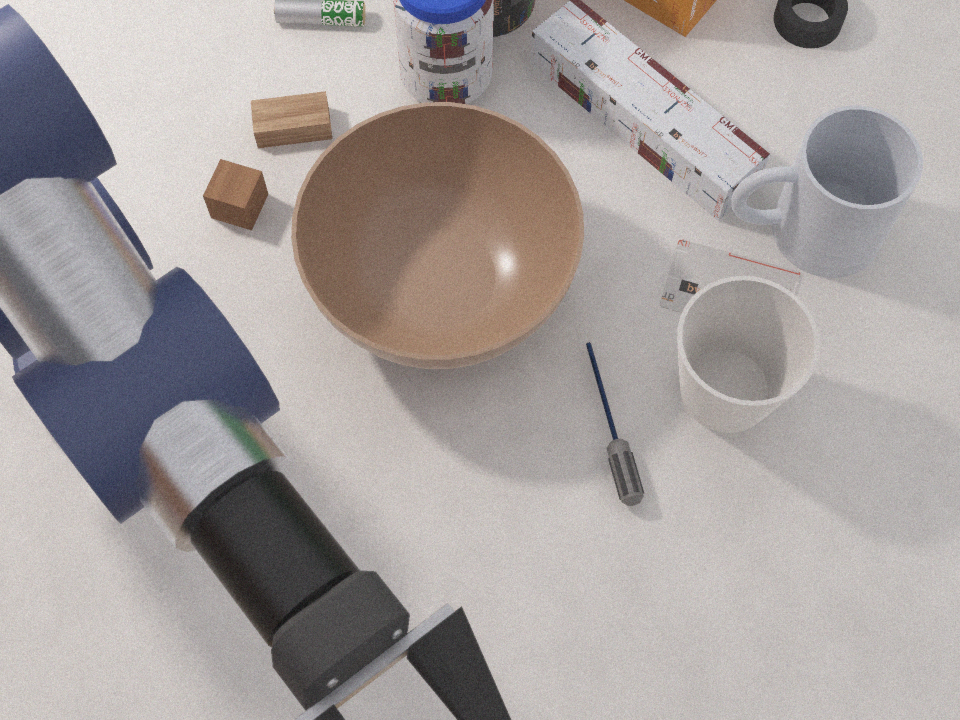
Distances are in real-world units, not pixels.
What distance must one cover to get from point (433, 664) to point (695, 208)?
0.460 m

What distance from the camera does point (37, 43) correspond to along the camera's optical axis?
22.55 inches

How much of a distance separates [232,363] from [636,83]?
43.7 centimetres

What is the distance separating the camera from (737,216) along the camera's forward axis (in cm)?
90.1

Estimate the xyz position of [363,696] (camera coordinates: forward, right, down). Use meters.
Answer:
(0.808, -0.070, 0.201)

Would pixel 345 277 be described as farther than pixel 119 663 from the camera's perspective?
Yes

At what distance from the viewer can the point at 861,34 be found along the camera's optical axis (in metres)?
0.997

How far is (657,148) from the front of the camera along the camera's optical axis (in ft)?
3.050

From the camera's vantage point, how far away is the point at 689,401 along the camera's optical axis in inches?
33.64

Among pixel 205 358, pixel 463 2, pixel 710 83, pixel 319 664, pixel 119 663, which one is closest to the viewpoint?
pixel 319 664

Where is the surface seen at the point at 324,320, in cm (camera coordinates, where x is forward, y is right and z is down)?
(90.6, -10.4, -2.6)

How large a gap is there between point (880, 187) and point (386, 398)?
362 mm

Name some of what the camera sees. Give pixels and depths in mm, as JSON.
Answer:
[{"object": "block", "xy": [291, 119], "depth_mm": 944}, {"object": "screwdriver", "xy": [619, 451], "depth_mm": 853}]

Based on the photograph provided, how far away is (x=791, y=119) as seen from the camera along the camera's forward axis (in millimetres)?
968

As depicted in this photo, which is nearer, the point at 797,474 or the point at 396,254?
the point at 797,474

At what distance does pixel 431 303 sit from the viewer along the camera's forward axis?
2.972ft

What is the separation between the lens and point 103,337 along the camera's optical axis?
59.7 cm

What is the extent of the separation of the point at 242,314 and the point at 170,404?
313 millimetres
